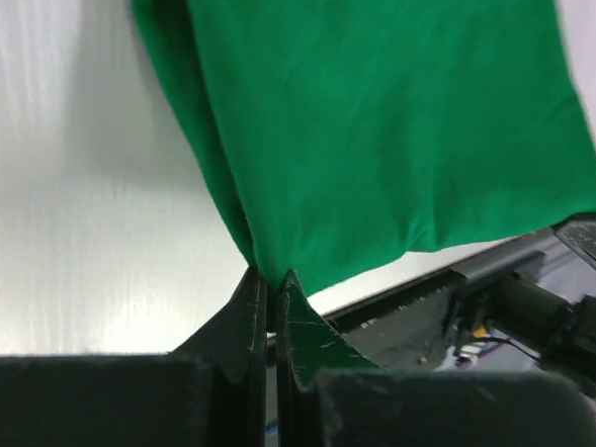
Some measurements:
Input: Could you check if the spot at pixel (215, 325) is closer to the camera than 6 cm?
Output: Nope.
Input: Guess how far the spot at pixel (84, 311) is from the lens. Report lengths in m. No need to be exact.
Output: Somewhere near 0.18 m.
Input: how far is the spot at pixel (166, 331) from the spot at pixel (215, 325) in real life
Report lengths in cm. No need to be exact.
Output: approx 14 cm
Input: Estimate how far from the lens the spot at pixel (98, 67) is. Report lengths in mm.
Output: Depth: 146 mm.
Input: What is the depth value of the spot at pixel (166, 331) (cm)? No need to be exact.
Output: It's roughly 22 cm from the lens.
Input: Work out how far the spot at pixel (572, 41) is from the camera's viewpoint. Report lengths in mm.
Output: That's 376 mm.
